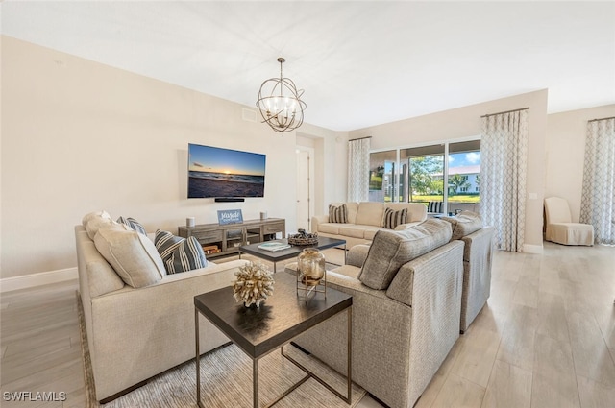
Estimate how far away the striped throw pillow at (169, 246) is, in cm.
192.0
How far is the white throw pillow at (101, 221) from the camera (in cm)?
177.1
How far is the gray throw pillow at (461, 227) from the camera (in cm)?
204.5
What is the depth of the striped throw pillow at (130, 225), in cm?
238.3
